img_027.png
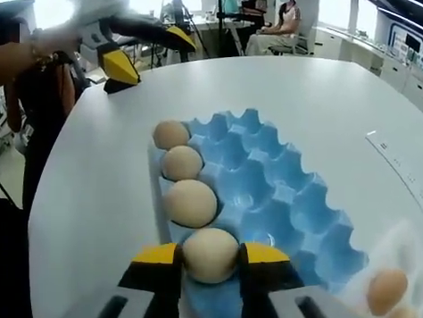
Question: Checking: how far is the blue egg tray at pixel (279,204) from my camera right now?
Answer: 5.7in

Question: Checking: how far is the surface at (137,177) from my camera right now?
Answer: 8.6in

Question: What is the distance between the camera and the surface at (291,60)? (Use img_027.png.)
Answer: 21.5in

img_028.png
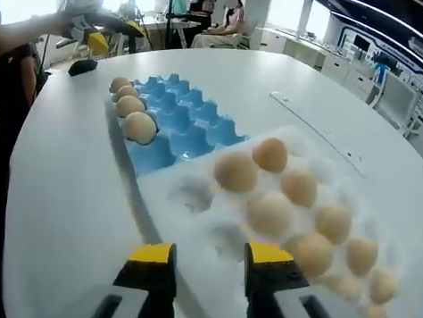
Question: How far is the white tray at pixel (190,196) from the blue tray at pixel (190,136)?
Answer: 3.6in

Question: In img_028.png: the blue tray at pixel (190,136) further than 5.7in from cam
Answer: yes

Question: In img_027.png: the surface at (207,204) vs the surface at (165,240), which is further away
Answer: the surface at (165,240)

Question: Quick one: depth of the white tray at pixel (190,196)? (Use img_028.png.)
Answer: 6.5in

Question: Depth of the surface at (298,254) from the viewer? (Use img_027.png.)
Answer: 4.6in

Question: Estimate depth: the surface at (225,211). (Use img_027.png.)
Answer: 5.5in

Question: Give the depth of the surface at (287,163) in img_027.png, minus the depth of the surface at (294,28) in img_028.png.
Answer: -173.3in

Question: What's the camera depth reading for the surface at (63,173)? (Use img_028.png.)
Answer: 7.5in

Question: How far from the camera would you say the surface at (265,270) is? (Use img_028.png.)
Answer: 3.0in

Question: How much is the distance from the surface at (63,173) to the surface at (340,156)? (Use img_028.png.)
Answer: 17.8in

